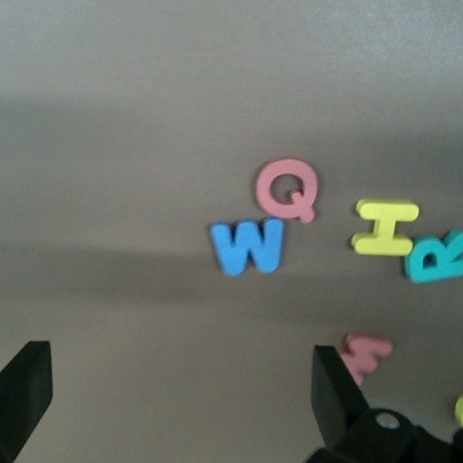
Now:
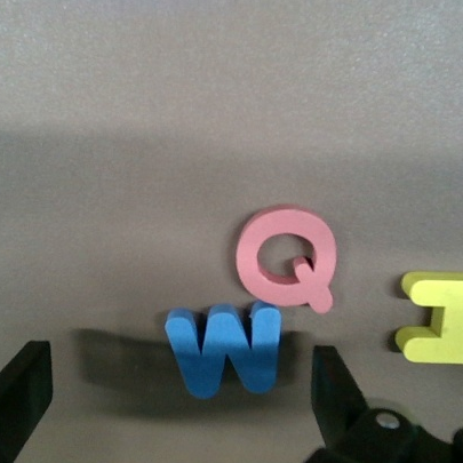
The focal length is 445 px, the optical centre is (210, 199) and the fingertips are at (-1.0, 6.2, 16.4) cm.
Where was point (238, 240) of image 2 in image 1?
[257, 178]
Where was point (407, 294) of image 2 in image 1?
[358, 212]
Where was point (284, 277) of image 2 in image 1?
[285, 200]
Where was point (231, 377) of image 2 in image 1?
[251, 263]
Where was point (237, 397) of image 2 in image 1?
[253, 276]
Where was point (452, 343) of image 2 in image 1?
[383, 242]
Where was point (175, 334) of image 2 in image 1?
[217, 236]
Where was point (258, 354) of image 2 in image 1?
[268, 248]
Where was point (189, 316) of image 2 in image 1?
[225, 225]
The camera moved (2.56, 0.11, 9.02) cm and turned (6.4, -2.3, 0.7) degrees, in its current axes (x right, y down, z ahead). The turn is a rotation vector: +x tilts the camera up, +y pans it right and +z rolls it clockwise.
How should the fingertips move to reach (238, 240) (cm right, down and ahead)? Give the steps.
In image 1: (257, 178)
Lens distortion: small
With the camera's turn undone = (257, 178) rotated by (-6.4, 2.3, -0.7) degrees = (275, 227)
Shift in x = 275 − 238 = 37 px
Pixels from centre = 275 − 210 = 65 px
Depth = (focal length × move right − pixels from centre × move ahead) ÷ shift = (445 × 2.56 − 65 × 9.02) ÷ 37 = (1139.2 − 586.3) ÷ 37 = 552.9 ÷ 37 = 14.9 cm
Right of the camera = (x − centre x) × depth ÷ focal length = (238 − 210) × 14.9 ÷ 445 = 0.9 cm
Down from the camera = (y − centre y) × depth ÷ focal length = (240 − 199) × 14.9 ÷ 445 = 1.4 cm
Offset = (right, down, depth) − fingertips = (0.9, 1.4, 14.9) − (-1.0, 6.2, 16.4) = (1.9, -4.8, -1.5) cm
Between the fingers? no
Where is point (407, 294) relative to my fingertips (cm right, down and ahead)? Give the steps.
In image 1: (358, 212)
Lens distortion: small
With the camera's turn undone = (358, 212) rotated by (-6.4, 2.3, -0.7) degrees = (380, 261)
Shift in y = 261 − 294 = -33 px
Pixels from centre = 261 − 199 = 62 px
Depth = (focal length × move down − pixels from centre × move ahead) ÷ shift = (445 × 0.11 − 62 × 9.02) ÷ (-33) = (48.95 − 559.24) ÷ (-33) = -510.29 ÷ (-33) = 15.5 cm
Right of the camera = (x − centre x) × depth ÷ focal length = (407 − 210) × 15.5 ÷ 445 = 6.9 cm
Down from the camera = (y − centre y) × depth ÷ focal length = (294 − 199) × 15.5 ÷ 445 = 3.3 cm
Offset = (right, down, depth) − fingertips = (6.9, 3.3, 15.5) − (-1.0, 6.2, 16.4) = (7.9, -2.9, -0.9) cm
Between the fingers? no
